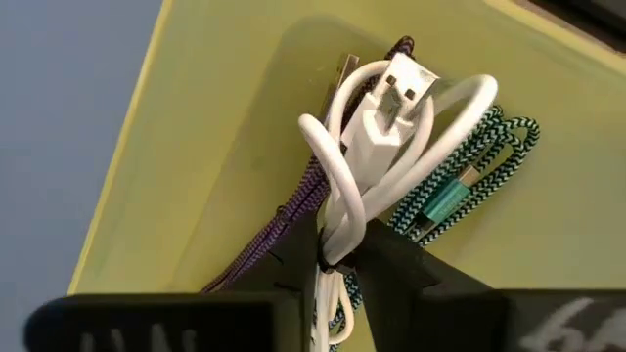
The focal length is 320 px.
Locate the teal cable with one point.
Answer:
[472, 180]

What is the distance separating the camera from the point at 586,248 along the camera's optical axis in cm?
12.4

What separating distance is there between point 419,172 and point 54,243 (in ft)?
0.68

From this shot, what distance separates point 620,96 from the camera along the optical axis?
11.1cm

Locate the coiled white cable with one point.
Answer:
[384,115]

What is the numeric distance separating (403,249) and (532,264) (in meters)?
0.09

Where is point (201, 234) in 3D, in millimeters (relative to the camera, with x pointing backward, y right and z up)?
(-156, -54, -30)

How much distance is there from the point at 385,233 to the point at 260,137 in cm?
7.7

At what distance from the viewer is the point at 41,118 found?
164mm

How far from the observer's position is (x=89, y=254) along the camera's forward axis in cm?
17.6

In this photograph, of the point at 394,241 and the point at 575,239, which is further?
the point at 575,239

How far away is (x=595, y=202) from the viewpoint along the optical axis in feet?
0.39

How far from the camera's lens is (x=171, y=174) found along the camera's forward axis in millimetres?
156

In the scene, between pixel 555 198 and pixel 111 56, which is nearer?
pixel 555 198

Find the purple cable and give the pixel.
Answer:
(282,224)

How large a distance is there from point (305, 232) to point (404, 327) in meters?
0.03

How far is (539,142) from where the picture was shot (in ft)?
0.38

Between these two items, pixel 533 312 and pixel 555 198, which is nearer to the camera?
pixel 533 312

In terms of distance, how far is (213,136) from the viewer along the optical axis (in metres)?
0.15

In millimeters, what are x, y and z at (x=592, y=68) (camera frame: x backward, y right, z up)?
(-111, 99, 37)
